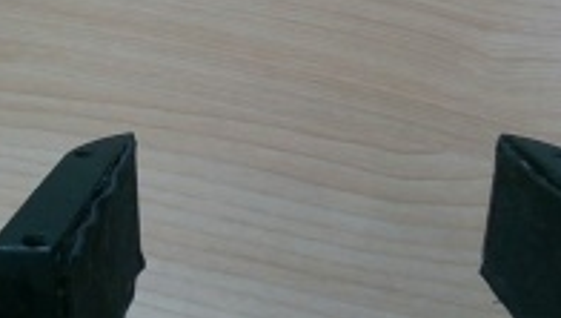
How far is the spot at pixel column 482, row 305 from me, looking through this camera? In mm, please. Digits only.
167
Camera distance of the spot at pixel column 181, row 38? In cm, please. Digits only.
23.1
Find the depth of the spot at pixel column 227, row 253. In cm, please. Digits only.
17.7
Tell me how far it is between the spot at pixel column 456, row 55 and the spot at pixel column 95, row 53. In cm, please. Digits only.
13.1
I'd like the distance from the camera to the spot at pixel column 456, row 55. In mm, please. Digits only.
224
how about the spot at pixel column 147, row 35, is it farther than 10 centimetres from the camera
yes
